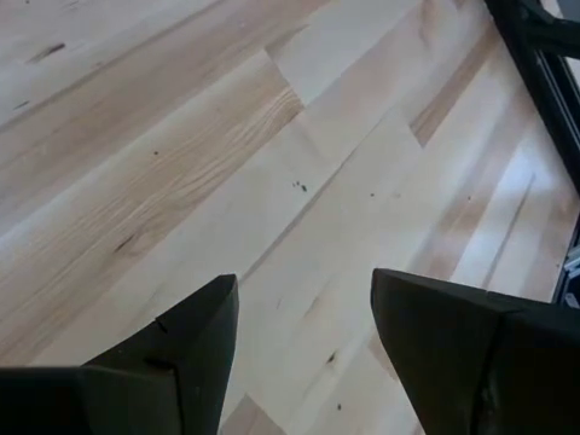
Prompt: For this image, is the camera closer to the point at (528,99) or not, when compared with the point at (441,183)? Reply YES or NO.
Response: NO

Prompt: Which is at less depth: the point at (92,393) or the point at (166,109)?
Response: the point at (92,393)

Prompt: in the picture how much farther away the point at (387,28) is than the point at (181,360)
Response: 0.238 m

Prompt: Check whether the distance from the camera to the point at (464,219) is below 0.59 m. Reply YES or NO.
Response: YES

